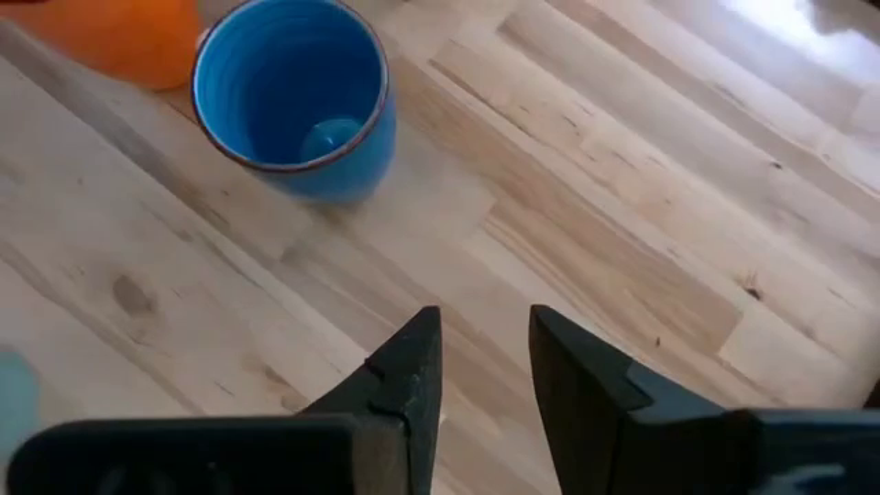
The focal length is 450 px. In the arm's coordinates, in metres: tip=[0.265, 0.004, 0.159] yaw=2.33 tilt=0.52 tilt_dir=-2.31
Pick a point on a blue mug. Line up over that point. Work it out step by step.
Blue mug: at (293, 94)
Going straight down, the gripper lands at: (477, 324)
Offset right in the picture ≈ -0.104 m
Offset up in the picture ≈ 0.129 m
Picture right, in the arm's axes = (cos(yaw), sin(yaw)) = (cos(2.33), sin(2.33)) = (-0.688, 0.725)
Picture up, in the arm's axes = (-sin(yaw), cos(yaw)) = (-0.725, -0.688)
Move = offset right × picture right + offset up × picture up = -0.104 × (-0.688, 0.725) + 0.129 × (-0.725, -0.688) = (-0.022, -0.164) m
Target = tip + move = (0.265, 0.004) + (-0.022, -0.164) = (0.243, -0.160) m
Distance to move = √((-0.022)² + (-0.164)²) = 0.165 m
Already lined up (within 0.02 m)? 0.165 ≥ 0.02, so no
